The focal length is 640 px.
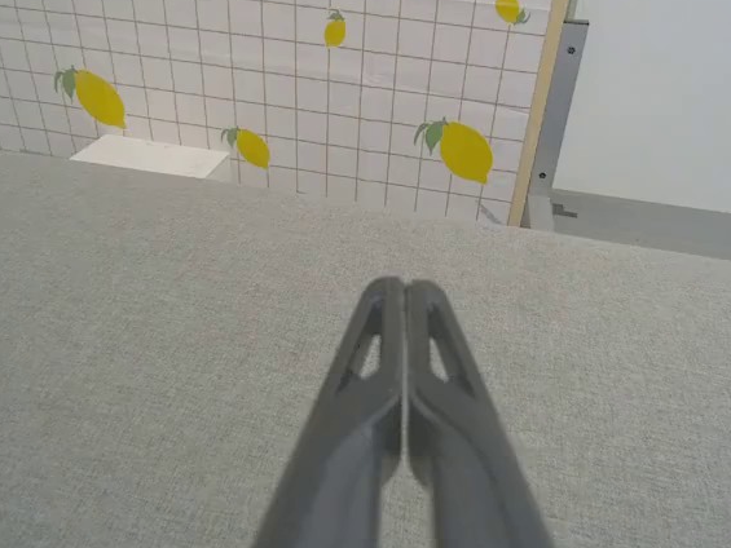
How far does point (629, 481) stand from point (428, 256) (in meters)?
0.189

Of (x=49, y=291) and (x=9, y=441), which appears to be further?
(x=49, y=291)

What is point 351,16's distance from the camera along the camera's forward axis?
874 millimetres

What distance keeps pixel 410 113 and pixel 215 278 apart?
63.1 centimetres

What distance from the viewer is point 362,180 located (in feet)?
3.339

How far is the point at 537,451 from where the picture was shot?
11.22 inches

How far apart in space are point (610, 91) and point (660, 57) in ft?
0.296

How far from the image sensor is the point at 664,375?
0.332 m

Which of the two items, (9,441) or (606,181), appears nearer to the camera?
(9,441)

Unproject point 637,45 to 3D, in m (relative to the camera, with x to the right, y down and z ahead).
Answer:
(0.433, -0.362, 0.983)

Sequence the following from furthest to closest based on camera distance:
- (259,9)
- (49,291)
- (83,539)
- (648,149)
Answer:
(648,149), (259,9), (49,291), (83,539)

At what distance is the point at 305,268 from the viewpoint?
391 mm

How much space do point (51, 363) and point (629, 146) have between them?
101.3 cm

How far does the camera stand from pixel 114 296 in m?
0.354

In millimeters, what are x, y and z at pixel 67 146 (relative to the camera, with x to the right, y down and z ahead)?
(-506, -217, 1090)

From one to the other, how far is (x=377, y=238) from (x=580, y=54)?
0.733 metres

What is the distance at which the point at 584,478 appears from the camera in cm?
27.5

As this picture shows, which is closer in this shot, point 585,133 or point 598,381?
point 598,381

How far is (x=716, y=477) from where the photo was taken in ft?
0.917

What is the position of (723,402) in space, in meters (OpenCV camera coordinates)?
(0.180, 0.065, 0.319)

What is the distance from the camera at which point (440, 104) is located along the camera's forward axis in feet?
3.013

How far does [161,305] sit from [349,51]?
25.70 inches

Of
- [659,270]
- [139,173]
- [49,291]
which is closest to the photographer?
[49,291]
